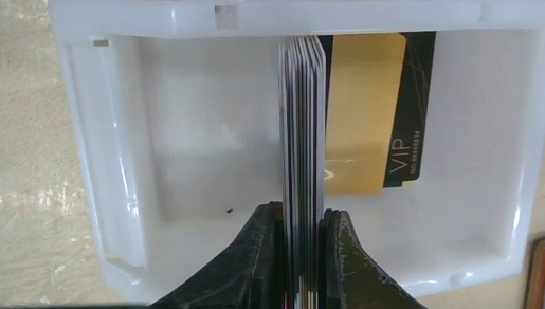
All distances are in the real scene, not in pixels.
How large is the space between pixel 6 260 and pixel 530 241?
12.16 inches

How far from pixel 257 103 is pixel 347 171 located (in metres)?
0.059

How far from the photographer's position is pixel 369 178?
0.780ft

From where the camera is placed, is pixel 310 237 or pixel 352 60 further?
pixel 352 60

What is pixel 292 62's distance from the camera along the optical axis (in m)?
0.109

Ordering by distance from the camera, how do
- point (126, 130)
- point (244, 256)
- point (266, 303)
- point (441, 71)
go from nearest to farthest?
point (266, 303) < point (244, 256) < point (126, 130) < point (441, 71)

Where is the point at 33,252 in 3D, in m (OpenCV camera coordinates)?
(-0.111, 0.046, 0.231)

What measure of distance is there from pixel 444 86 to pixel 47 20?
0.188 metres

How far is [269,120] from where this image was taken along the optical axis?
0.226 m

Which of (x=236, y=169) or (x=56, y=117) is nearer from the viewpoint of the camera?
(x=56, y=117)

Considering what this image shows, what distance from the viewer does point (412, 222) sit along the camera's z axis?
0.241m

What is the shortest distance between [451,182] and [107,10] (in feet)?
0.614

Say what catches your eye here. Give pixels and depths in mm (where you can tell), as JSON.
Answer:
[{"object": "gold card", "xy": [364, 111], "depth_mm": 223}, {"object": "tray", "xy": [301, 17]}]

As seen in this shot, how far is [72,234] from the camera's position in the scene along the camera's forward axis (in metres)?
0.230

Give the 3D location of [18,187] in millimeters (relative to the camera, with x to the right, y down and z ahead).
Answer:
(-112, 15, 219)

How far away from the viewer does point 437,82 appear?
0.763ft

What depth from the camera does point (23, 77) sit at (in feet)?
0.666

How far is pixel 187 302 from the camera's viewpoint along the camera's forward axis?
76 mm
